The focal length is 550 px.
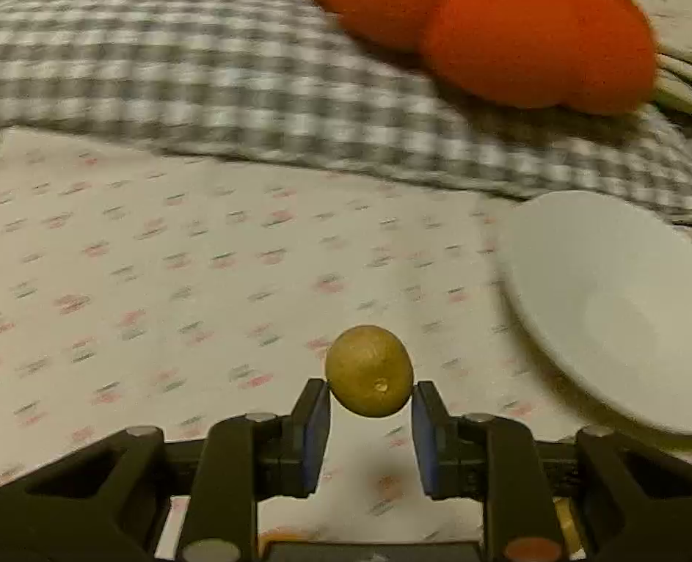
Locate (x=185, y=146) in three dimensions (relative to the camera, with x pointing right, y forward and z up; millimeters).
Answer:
(-121, 388, 99)

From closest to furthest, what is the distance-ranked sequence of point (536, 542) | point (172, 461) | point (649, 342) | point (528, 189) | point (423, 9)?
point (536, 542), point (172, 461), point (649, 342), point (423, 9), point (528, 189)

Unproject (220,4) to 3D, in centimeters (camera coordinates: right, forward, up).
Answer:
(-11.6, 44.0, 24.7)

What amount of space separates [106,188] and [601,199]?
1.224ft

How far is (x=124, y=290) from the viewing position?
1.003 feet

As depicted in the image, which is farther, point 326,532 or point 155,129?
point 155,129

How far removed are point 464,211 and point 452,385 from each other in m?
0.155

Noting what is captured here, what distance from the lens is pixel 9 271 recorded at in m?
0.295

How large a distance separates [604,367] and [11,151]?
44.2 cm

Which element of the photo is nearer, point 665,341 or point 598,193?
point 665,341

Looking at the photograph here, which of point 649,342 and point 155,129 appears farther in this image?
point 155,129

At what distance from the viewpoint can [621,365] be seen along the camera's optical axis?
0.324 m

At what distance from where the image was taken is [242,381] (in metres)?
0.282

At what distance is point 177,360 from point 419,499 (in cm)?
14.4

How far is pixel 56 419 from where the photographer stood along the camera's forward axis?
0.242 m

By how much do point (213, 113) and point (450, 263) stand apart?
0.672ft

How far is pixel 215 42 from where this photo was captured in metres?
0.397

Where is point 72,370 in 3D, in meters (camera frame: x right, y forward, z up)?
(-0.146, 0.263, -0.048)

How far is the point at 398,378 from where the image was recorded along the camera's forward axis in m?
0.143

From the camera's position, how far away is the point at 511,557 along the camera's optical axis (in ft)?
0.199

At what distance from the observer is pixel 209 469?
85 millimetres

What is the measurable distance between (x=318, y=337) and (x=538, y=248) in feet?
0.529

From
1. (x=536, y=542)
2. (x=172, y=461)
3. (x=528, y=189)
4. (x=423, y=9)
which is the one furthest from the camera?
(x=528, y=189)
